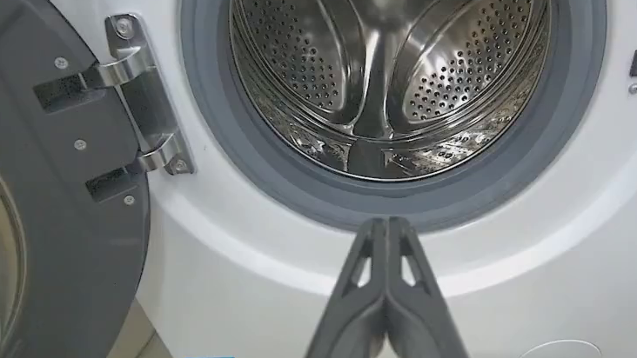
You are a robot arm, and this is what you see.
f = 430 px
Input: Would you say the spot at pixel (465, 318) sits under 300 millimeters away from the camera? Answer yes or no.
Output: no
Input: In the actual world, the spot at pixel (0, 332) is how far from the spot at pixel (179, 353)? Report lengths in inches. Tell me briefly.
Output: The spot at pixel (0, 332) and the spot at pixel (179, 353) are 11.4 inches apart.
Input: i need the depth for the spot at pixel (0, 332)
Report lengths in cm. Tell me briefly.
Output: The camera is separated from the spot at pixel (0, 332) by 30.5 centimeters.
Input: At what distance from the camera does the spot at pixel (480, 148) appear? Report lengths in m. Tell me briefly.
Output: The distance from the camera to the spot at pixel (480, 148) is 0.439 meters.
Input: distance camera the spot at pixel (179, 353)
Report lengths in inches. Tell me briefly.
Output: Along the camera's viewing axis, the spot at pixel (179, 353) is 22.3 inches out.
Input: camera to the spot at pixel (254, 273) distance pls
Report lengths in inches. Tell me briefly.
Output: The range from the camera to the spot at pixel (254, 273) is 18.4 inches.
